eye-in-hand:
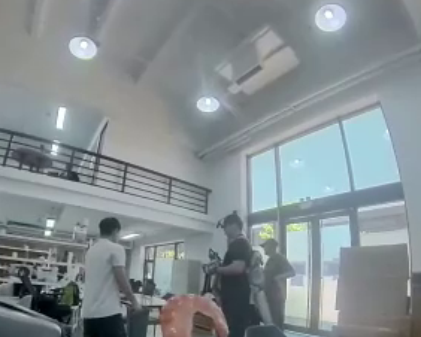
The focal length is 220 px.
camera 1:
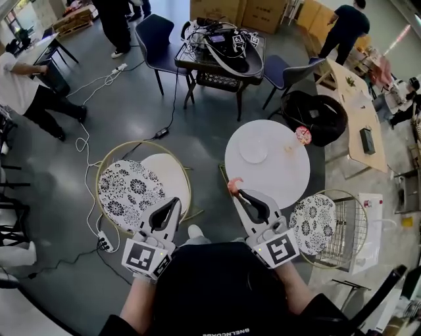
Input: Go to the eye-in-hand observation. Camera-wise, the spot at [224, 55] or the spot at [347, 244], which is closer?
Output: the spot at [347, 244]
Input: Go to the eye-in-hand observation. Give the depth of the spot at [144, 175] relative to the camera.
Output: 568 cm
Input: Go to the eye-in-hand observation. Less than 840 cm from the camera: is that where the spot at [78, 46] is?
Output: yes
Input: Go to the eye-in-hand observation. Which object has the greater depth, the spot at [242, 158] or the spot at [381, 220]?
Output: the spot at [242, 158]
